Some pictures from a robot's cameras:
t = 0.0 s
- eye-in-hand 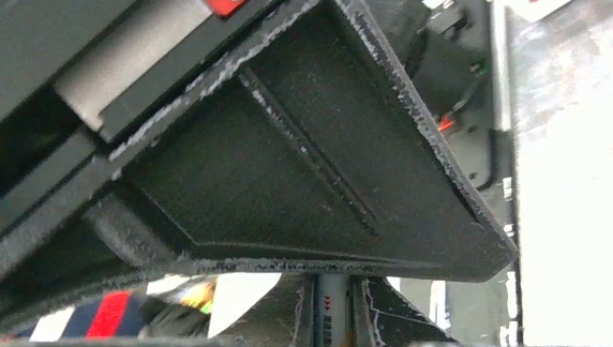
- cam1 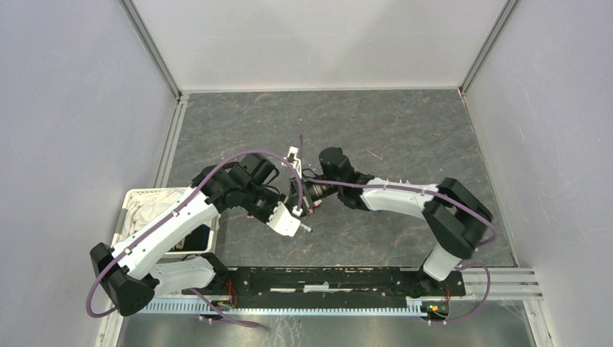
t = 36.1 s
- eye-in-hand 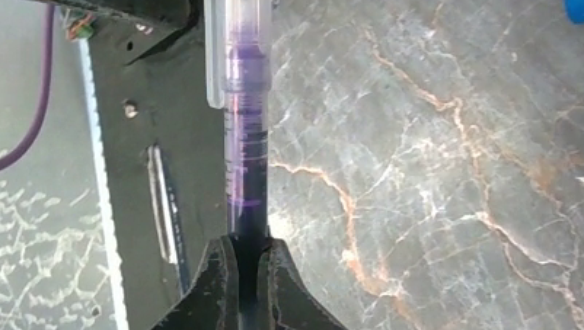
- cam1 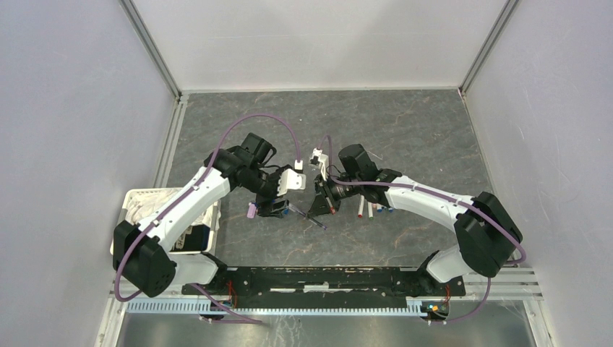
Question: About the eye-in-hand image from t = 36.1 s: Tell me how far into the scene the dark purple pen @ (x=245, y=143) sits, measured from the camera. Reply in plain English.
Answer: 139 mm.

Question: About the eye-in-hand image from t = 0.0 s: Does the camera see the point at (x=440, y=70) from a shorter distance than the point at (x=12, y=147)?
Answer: no

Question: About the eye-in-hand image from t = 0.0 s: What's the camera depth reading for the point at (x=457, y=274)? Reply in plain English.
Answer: 112 mm or so.

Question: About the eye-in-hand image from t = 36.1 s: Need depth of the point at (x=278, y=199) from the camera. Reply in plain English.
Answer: 320 mm, roughly.

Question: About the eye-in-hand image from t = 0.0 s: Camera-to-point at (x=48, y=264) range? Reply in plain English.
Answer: 94 mm.

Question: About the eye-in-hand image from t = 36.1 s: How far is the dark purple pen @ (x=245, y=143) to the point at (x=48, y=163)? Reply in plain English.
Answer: Estimated: 354 mm.

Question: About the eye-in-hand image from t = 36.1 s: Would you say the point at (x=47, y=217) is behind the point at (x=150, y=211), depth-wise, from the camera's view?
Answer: yes

